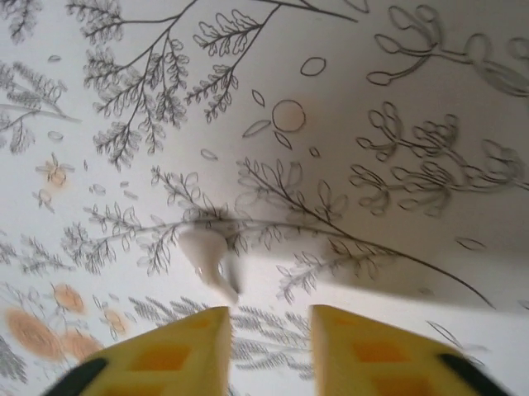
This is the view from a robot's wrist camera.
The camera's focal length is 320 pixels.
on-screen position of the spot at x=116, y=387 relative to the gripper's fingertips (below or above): Below.
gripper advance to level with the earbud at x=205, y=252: 2.4 centimeters.
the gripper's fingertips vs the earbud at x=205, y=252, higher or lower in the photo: Lower.
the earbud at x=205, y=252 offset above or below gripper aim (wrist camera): Up by 0.7 centimeters.
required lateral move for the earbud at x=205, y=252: Left.
